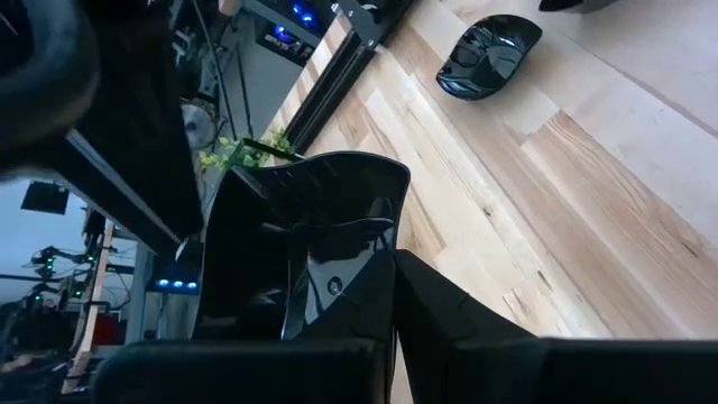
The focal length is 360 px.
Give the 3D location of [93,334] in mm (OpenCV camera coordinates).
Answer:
(-2170, 1048, 2911)

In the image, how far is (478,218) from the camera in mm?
341

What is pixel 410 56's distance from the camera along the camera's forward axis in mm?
480

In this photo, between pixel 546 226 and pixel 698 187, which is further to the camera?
pixel 546 226

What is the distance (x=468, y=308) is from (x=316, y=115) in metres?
0.588

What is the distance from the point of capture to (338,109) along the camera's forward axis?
0.597 meters

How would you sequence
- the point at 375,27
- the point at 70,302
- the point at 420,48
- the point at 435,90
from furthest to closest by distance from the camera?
1. the point at 70,302
2. the point at 375,27
3. the point at 420,48
4. the point at 435,90

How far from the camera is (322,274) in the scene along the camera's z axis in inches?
5.18

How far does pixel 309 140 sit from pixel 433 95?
0.916ft

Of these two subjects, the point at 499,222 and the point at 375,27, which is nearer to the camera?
the point at 499,222

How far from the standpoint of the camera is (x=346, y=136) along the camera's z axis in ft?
1.834

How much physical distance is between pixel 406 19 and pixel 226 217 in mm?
467

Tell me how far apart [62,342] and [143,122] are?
389.3 centimetres

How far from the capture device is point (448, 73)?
1.242ft

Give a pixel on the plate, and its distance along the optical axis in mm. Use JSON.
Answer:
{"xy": [309, 242], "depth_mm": 137}

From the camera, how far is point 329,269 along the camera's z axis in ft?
0.430

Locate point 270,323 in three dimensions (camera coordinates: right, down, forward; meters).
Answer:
(-0.034, 0.045, 0.138)

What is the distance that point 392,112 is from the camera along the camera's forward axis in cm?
48.3
